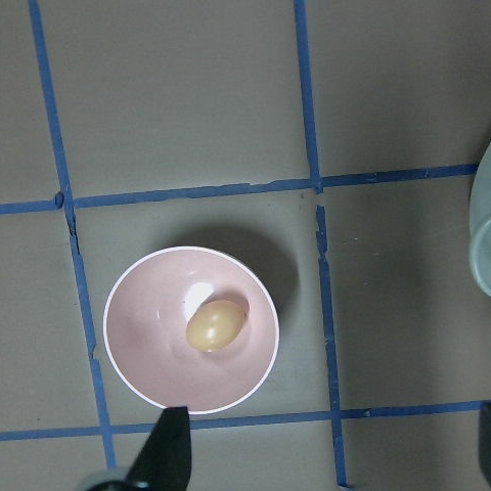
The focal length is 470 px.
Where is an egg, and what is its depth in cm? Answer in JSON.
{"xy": [215, 324], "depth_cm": 43.4}
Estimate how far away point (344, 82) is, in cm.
43.4
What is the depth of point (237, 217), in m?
0.46
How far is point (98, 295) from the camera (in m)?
0.47
